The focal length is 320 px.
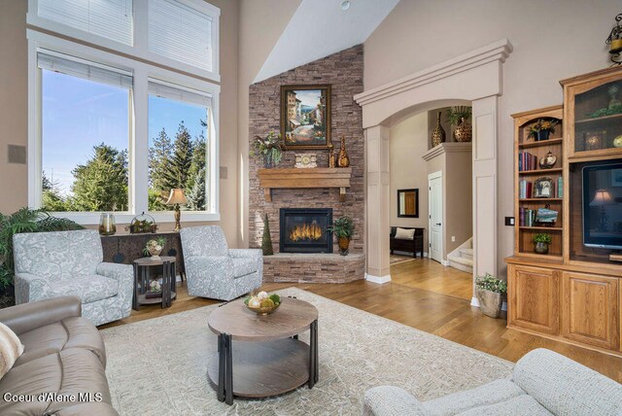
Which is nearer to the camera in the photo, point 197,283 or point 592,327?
point 592,327

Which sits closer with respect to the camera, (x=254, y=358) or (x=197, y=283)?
(x=254, y=358)

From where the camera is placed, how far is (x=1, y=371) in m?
1.46

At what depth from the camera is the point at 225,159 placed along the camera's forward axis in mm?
5941

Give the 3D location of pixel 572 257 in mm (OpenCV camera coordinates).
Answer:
(2582, 484, 3154)

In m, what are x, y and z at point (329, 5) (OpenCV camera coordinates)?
(0.29, -3.06, 4.82)

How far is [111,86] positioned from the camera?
4.70 meters

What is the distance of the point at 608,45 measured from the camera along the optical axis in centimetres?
317

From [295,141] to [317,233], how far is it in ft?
5.68

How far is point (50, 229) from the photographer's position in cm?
387

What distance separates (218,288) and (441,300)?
298cm

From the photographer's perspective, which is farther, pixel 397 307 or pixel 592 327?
pixel 397 307

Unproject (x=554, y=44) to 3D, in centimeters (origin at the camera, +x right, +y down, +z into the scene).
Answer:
(267, -180, 352)

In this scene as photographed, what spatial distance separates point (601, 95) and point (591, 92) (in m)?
0.08

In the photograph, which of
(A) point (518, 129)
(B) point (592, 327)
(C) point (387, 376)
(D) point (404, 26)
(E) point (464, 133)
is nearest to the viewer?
(C) point (387, 376)

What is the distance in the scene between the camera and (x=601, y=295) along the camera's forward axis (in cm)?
281

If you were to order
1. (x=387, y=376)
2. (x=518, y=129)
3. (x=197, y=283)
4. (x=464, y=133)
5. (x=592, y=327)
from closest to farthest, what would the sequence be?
1. (x=387, y=376)
2. (x=592, y=327)
3. (x=518, y=129)
4. (x=197, y=283)
5. (x=464, y=133)

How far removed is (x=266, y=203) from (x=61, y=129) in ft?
10.3

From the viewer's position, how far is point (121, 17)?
4719 mm

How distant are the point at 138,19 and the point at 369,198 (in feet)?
15.0

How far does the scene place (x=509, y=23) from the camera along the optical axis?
384 cm

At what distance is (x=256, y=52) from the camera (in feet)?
18.6

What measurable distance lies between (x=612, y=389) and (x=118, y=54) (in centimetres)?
597
